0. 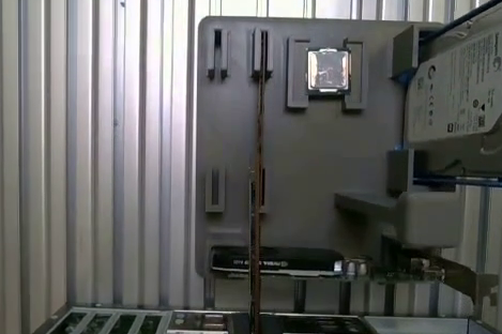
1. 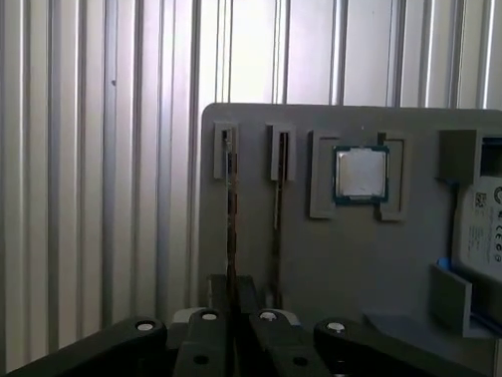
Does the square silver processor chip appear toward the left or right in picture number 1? Right
